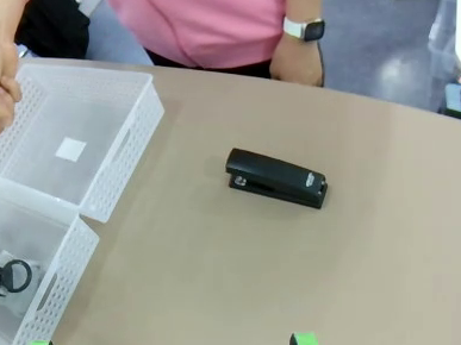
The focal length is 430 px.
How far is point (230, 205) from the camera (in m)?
0.53
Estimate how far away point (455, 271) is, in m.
0.39
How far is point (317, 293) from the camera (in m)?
0.45
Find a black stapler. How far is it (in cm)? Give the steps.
Pixel: (275, 176)
Endpoints: (225, 166), (325, 191)
Size in the image = √((325 − 225)² + (191 − 166)²) = 103 px
Real size ≈ 11.7 cm
Depth = focal length × real size / size in the image = 430 × 11.7 / 103 = 48.8 cm
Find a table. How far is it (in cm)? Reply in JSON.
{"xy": [262, 289], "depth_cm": 47.1}
